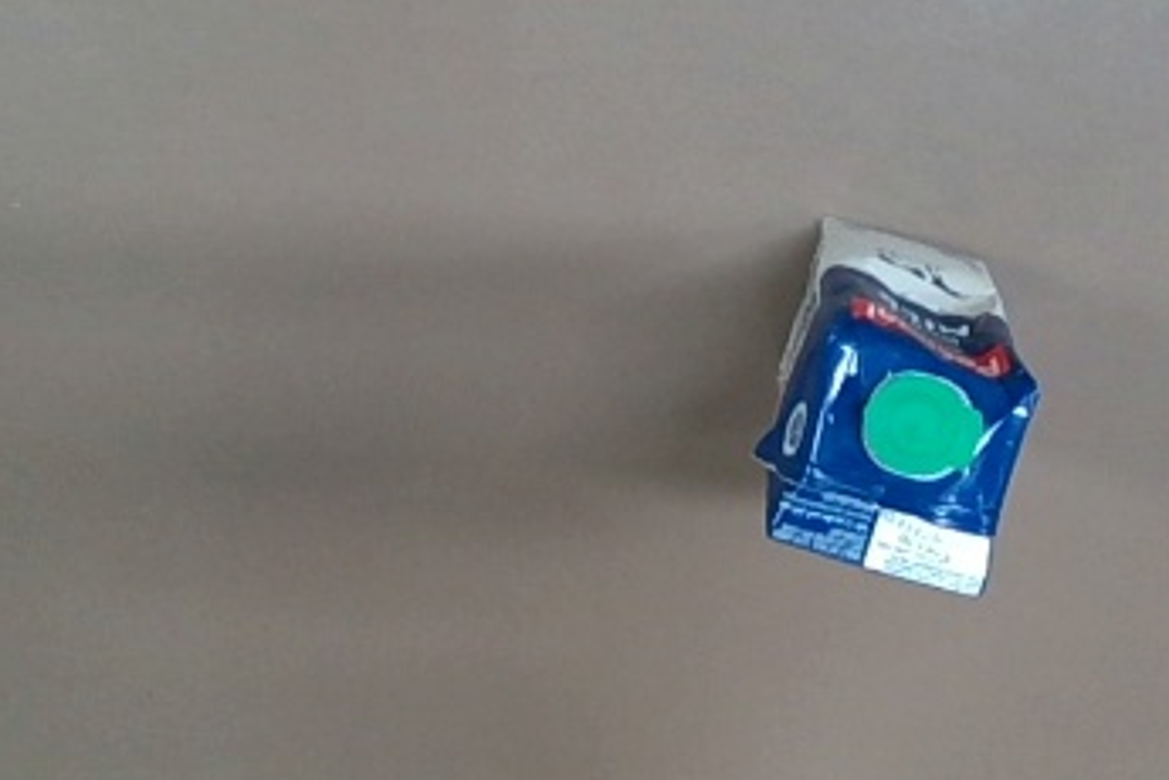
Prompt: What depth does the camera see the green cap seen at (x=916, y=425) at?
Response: The depth is 39.8 cm.

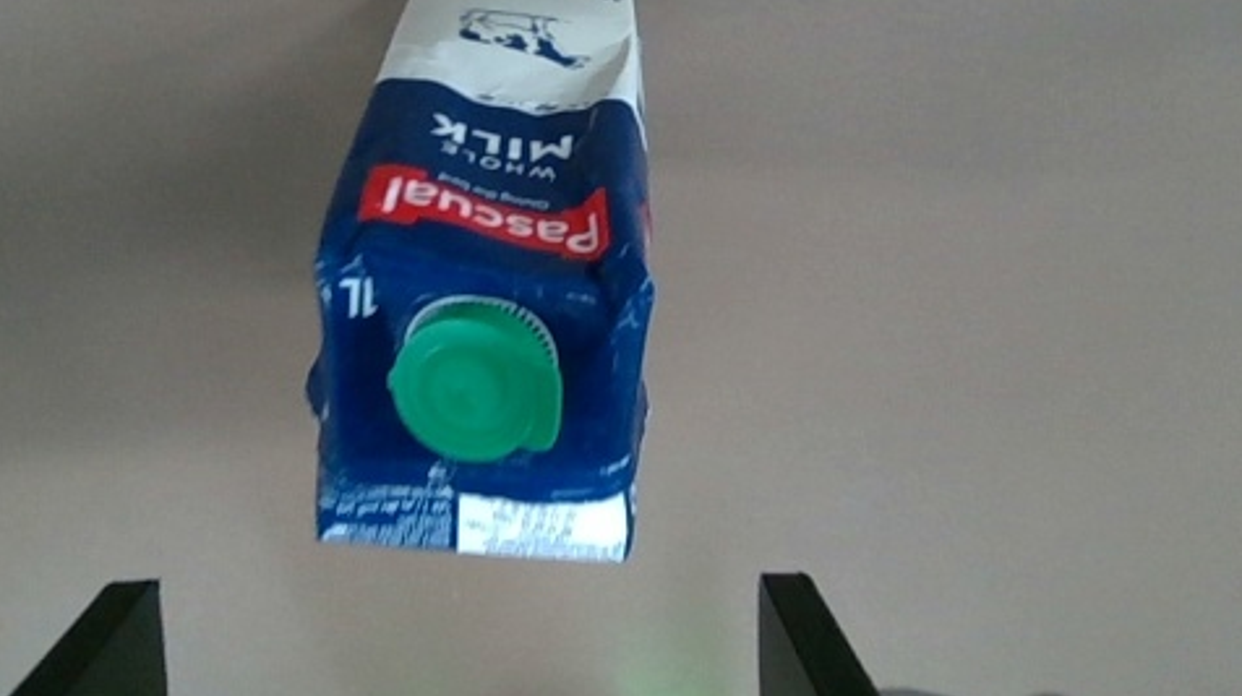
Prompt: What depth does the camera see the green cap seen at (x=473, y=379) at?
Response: The depth is 20.1 cm.

